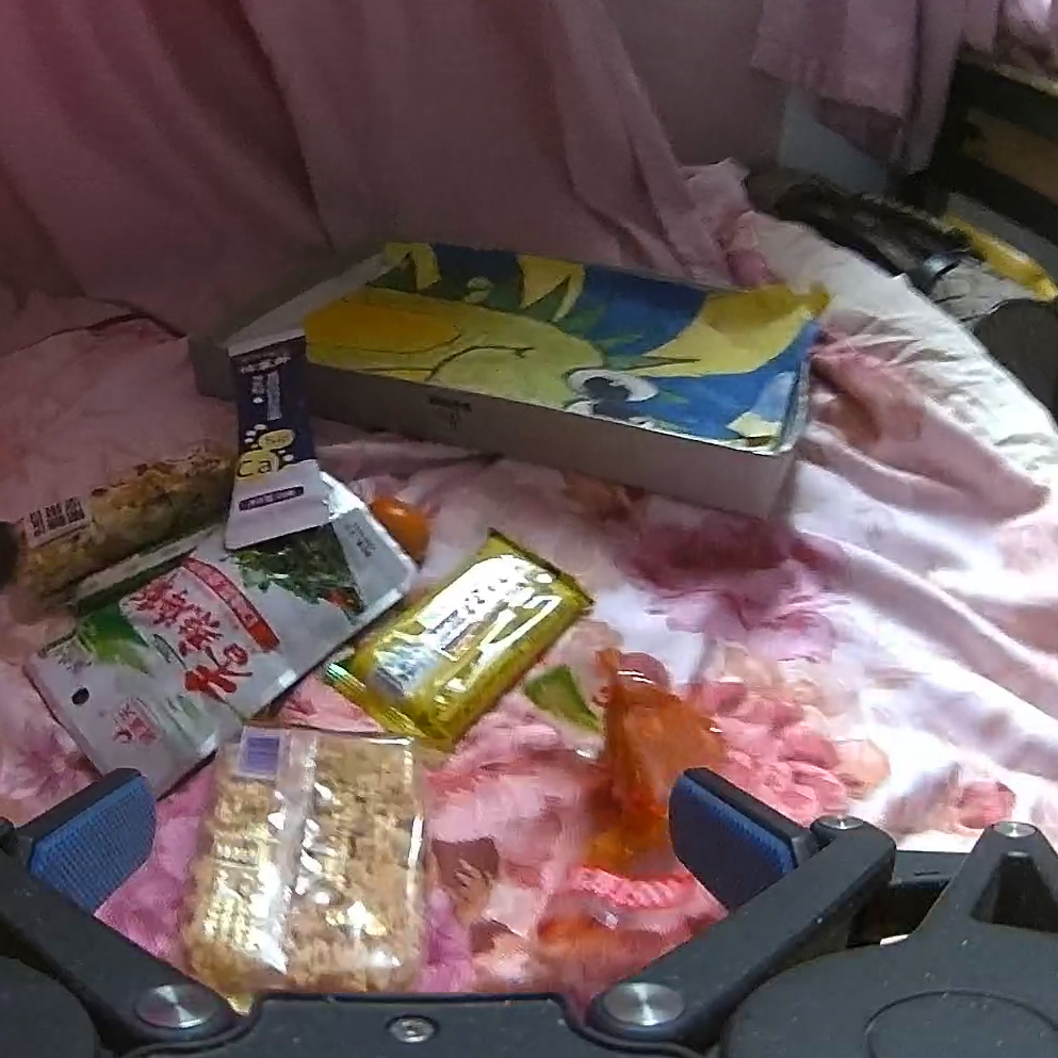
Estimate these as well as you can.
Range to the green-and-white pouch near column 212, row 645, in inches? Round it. around 12 inches
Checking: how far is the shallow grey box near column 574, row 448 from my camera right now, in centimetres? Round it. around 39 centimetres
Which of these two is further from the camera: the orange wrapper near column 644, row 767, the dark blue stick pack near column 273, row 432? the dark blue stick pack
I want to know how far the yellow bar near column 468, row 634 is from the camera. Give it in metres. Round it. around 0.33 metres
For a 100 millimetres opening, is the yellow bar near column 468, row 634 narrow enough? yes
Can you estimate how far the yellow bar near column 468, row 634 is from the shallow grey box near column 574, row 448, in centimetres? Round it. around 12 centimetres
